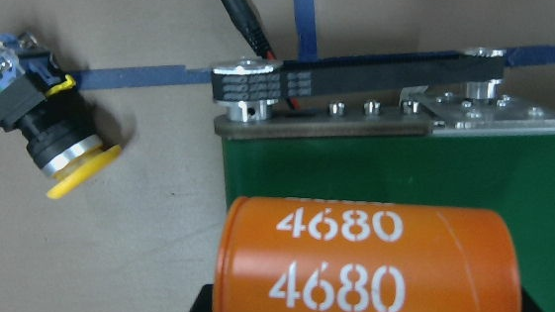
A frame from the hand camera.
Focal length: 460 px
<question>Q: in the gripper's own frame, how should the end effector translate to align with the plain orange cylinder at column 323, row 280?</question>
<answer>11 mm left and 21 mm up, roughly.</answer>
